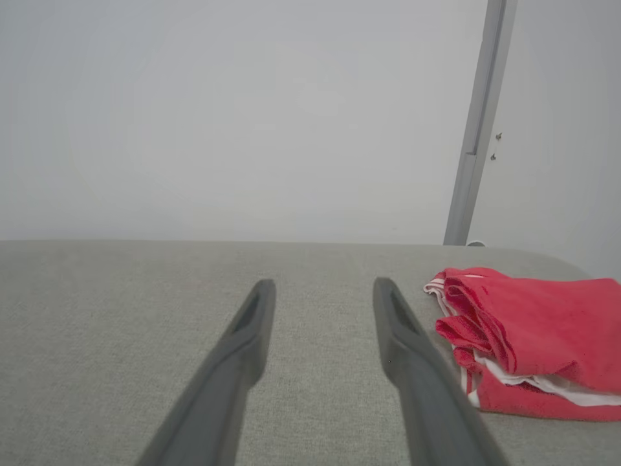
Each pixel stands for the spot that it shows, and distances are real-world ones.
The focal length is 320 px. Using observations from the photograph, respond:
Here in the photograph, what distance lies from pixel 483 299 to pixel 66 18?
0.692 meters

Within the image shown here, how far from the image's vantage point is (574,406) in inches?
8.33

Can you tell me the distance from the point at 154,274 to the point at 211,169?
0.274 metres

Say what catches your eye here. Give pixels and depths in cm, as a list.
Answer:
- garment (556, 324): 24.9 cm

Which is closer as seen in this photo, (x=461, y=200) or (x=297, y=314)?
(x=297, y=314)

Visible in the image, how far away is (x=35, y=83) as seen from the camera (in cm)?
52.3

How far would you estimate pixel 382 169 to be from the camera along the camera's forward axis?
1.961ft

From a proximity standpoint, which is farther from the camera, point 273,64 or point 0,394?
point 273,64

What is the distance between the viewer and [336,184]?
2.005 ft

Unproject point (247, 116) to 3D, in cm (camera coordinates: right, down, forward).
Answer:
(-10.9, -20.2, 55.5)

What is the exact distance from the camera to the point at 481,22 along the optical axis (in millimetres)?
493

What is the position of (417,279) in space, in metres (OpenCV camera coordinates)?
(0.122, 0.053, 0.364)

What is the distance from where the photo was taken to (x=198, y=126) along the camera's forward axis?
1.843ft

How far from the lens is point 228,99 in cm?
54.1

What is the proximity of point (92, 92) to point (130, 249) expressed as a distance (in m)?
0.295

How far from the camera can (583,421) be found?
0.694 ft

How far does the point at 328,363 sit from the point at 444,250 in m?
0.257

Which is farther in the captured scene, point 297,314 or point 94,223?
point 94,223
